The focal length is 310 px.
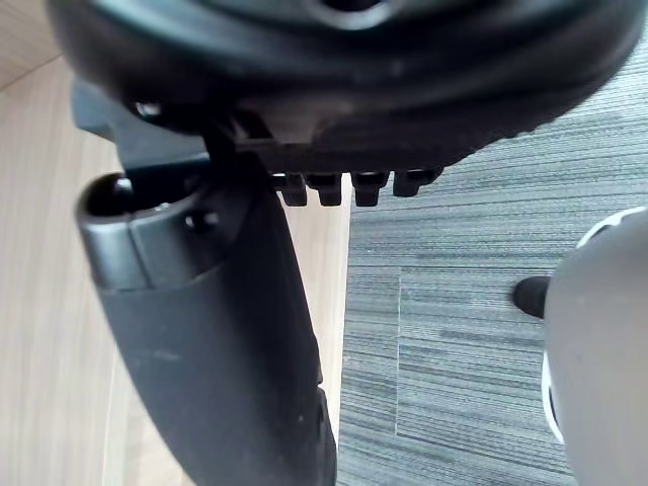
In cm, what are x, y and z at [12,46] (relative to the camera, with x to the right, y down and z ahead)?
(-33.9, -21.4, 30.8)

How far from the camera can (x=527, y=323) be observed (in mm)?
501

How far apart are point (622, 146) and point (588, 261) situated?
501 mm

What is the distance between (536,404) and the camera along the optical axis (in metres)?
0.48

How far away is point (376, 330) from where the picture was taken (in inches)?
23.79

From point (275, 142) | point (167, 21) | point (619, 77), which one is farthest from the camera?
point (619, 77)

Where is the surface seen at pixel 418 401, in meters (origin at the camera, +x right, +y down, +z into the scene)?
(0.160, 0.281, 0.555)

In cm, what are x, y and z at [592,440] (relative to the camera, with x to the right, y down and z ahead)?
(11.9, 8.8, 13.5)

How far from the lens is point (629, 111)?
0.48 metres

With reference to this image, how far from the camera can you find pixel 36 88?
1.138 feet

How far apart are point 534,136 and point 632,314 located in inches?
20.66

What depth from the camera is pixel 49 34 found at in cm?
29.6

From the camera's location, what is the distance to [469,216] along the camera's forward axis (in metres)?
0.56

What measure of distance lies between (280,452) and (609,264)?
0.509 ft

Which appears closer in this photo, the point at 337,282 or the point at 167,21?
the point at 167,21

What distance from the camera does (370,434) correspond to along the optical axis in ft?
1.91

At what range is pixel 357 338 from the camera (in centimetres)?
61.8

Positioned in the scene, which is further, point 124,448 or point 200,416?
point 124,448

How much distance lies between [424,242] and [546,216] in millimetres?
200

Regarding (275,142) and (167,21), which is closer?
(167,21)

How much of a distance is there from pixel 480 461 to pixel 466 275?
30.6 cm

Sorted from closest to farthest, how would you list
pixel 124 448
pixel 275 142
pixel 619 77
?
pixel 275 142 < pixel 124 448 < pixel 619 77

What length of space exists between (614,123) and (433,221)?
318 millimetres
